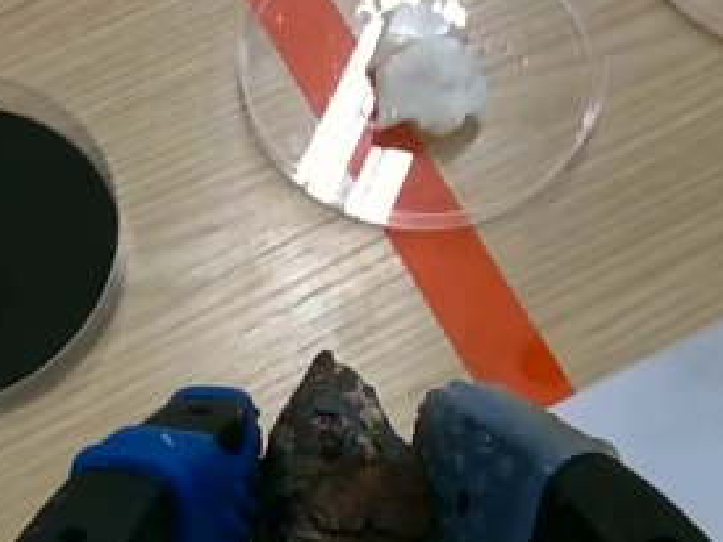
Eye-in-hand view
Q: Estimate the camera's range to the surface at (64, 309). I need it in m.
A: 0.241 meters from the camera.
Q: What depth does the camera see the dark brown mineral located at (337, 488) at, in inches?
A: I'd say 5.5 inches.
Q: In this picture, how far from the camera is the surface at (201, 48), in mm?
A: 279 millimeters from the camera.
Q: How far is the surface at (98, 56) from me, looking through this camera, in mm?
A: 276 millimeters or so.
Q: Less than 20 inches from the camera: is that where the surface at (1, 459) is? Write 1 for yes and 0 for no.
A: 1
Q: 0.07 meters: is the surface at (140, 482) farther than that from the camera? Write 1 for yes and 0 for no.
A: 1
